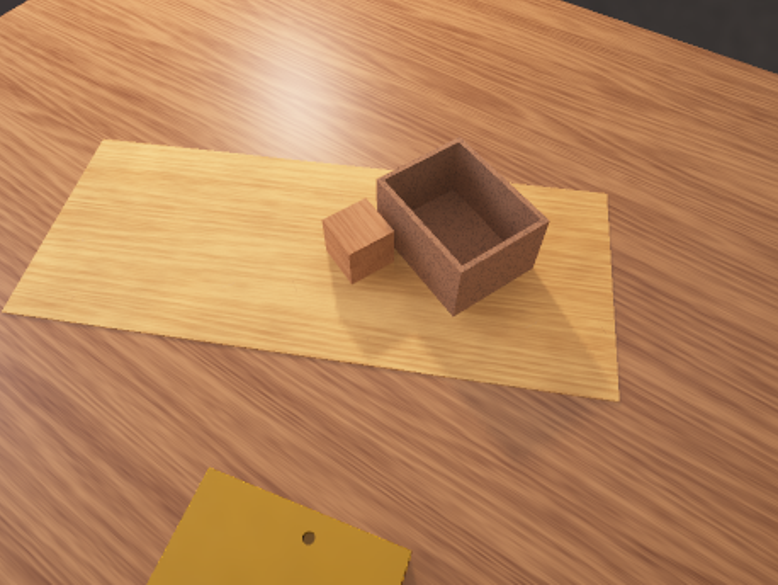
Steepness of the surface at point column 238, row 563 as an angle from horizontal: 0°
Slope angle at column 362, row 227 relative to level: 0°
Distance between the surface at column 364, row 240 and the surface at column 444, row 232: 8.8 cm
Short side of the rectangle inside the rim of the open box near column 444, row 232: 7.8 cm
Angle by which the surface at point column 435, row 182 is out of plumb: 0°
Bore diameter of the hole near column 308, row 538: 0.8 cm
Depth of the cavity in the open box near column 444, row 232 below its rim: 6.0 cm
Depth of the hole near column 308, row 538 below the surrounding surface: 0.6 cm
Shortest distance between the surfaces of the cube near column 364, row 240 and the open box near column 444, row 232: 0.8 cm
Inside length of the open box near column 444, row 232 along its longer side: 10.3 cm
